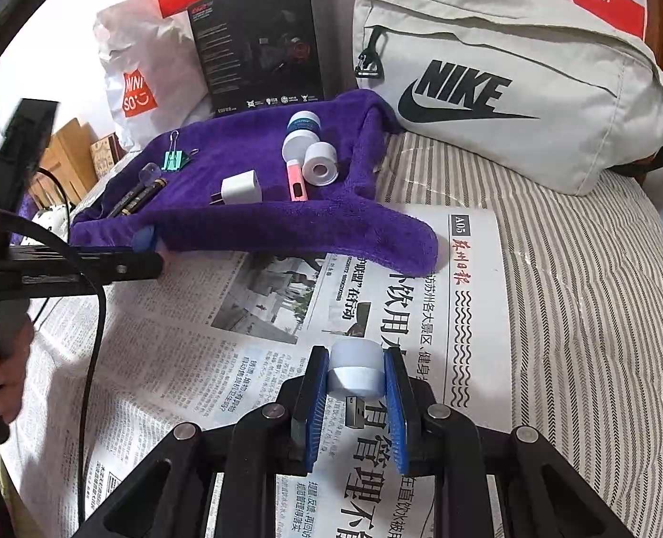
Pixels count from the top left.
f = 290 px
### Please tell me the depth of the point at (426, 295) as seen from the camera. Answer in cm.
15.9 cm.

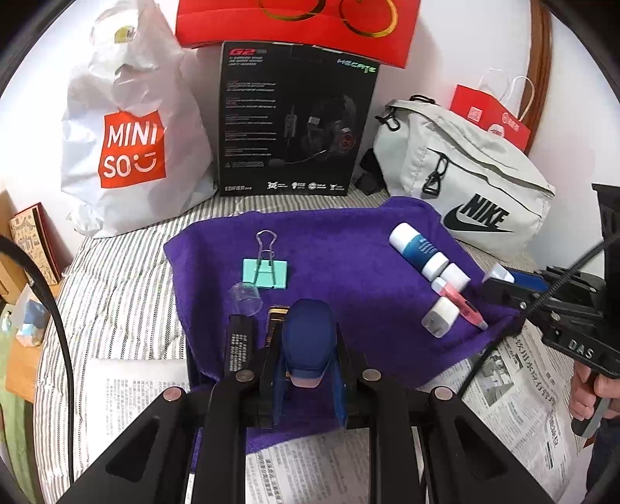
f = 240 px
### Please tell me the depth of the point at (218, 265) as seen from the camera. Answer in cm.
22.9 cm.

